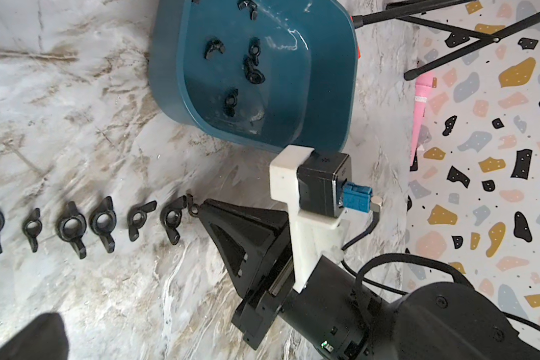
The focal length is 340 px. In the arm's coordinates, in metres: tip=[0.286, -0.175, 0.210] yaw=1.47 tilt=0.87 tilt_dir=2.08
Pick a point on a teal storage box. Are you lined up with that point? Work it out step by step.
Teal storage box: pixel (330, 79)
Spot straight below the gripper: (35, 211)
Gap right in the picture ≈ 0.309 m
Gap up in the picture ≈ 0.105 m
Picture right, in the arm's axes = (cos(yaw), sin(yaw)) = (cos(1.47), sin(1.47)) = (0.101, 0.995)
Picture up, in the arm's axes = (-sin(yaw), cos(yaw)) = (-0.995, 0.101)
Move = gap right · picture right + gap up · picture up = 0.309 · (0.101, 0.995) + 0.105 · (-0.995, 0.101) = (-0.073, 0.318) m
New position = tip + move = (0.286, -0.175) + (-0.073, 0.318) = (0.213, 0.143) m
Length of the move = √((-0.073)² + 0.318²) = 0.326 m
Lined up (within 0.02 m)? 0.326 ≥ 0.02, so no
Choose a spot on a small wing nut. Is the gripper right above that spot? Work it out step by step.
Small wing nut: pixel (191, 208)
Spot straight below the gripper: (35, 211)
Gap right in the picture ≈ 0.132 m
Gap up in the picture ≈ -0.020 m
Picture right, in the arm's axes = (cos(yaw), sin(yaw)) = (cos(1.47), sin(1.47)) = (0.101, 0.995)
Picture up, in the arm's axes = (-sin(yaw), cos(yaw)) = (-0.995, 0.101)
Move = gap right · picture right + gap up · picture up = 0.132 · (0.101, 0.995) + (-0.020) · (-0.995, 0.101) = (0.033, 0.129) m
New position = tip + move = (0.286, -0.175) + (0.033, 0.129) = (0.319, -0.046) m
Length of the move = √(0.033² + 0.129²) = 0.133 m
Lined up (within 0.02 m)? 0.133 ≥ 0.02, so no
